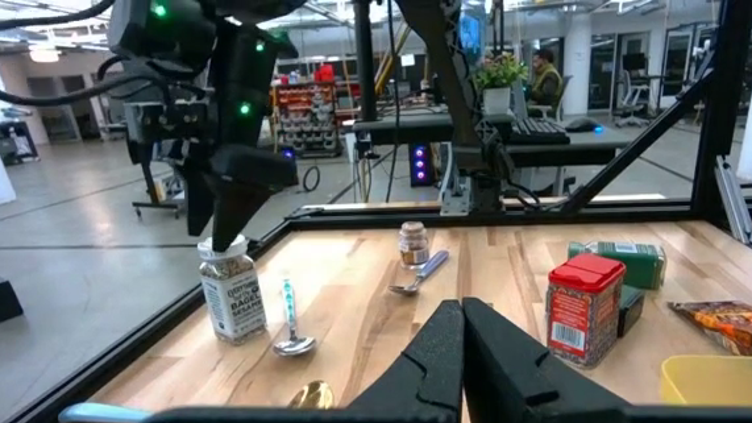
<question>Forward gap along the tool axis between gripper tips and the small spice jar?
A. 28.9 centimetres
B. 40.9 centimetres</question>
<answer>A.</answer>
<question>lateral delta fingertips to the small spice jar
A. 20.1 centimetres left
B. 20.1 centimetres right</question>
<answer>A.</answer>
